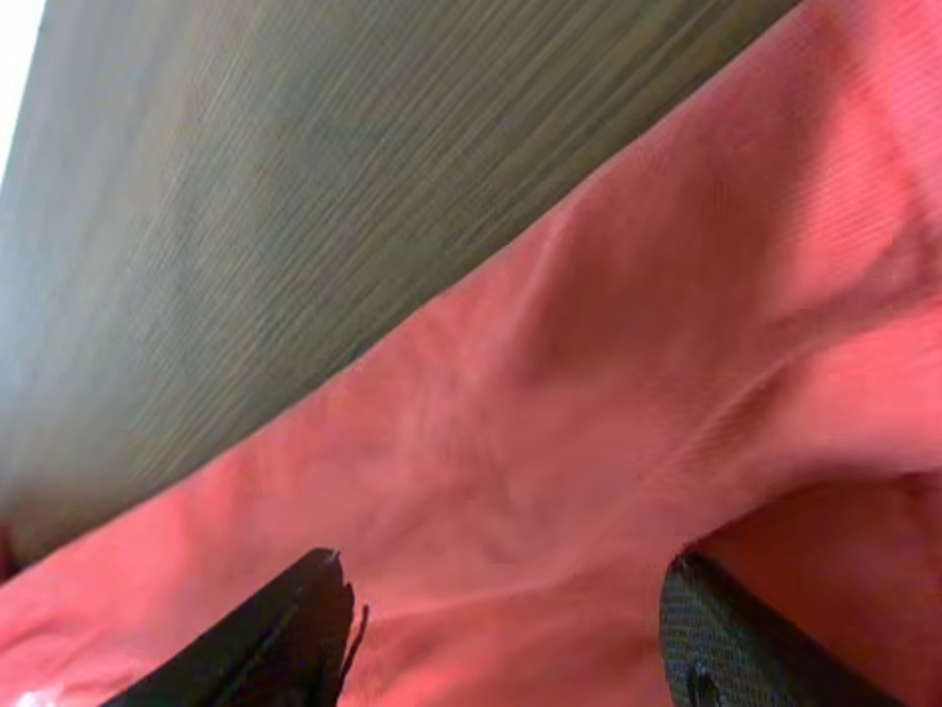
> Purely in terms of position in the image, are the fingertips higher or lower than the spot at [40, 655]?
higher
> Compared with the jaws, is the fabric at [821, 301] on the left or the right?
right
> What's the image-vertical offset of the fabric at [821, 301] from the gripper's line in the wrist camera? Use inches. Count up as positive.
1.7
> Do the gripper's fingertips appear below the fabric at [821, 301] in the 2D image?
yes
